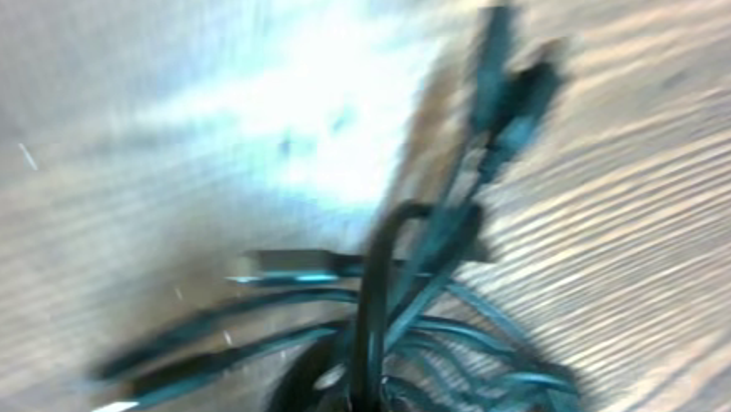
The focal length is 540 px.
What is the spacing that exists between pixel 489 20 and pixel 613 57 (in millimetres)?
53

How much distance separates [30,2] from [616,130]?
0.214 m

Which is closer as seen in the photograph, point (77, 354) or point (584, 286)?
point (77, 354)

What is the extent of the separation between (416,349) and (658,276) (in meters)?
0.104

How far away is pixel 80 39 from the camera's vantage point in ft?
0.599

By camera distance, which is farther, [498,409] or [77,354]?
[498,409]

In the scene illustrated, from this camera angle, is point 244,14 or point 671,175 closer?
point 244,14

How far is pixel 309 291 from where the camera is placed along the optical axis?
19.0 cm

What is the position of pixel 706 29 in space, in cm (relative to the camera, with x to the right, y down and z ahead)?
(14.0, -7.3, 22.3)

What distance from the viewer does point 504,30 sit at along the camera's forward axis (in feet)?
0.673

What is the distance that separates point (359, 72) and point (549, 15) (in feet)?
0.258

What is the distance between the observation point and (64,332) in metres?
0.177

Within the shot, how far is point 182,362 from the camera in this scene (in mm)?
182

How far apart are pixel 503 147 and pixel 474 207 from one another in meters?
0.024

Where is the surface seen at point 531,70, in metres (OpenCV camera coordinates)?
(0.062, -0.050, 0.202)

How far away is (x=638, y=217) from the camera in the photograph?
0.213m

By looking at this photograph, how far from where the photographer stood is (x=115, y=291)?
18.0cm

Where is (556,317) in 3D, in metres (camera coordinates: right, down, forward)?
(0.073, 0.043, 0.206)

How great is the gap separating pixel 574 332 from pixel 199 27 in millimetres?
177

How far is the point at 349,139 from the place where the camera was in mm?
196

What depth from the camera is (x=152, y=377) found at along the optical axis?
0.180 m
